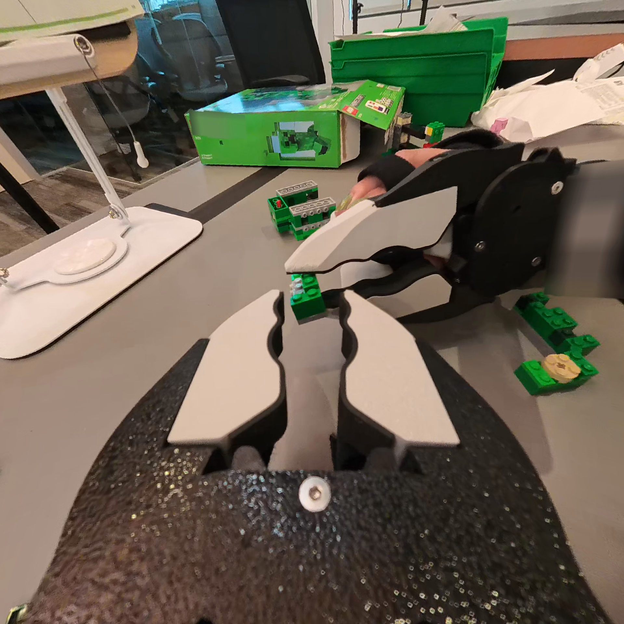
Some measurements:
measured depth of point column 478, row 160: 121 mm
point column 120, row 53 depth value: 250 mm
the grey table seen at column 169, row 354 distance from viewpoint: 206 mm
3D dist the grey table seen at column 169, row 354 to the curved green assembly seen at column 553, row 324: 276 mm
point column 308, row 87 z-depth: 489 mm
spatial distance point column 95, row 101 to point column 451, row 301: 2839 mm
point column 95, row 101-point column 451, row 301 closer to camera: Point column 451, row 301
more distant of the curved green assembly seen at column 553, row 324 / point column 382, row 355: The curved green assembly seen at column 553, row 324
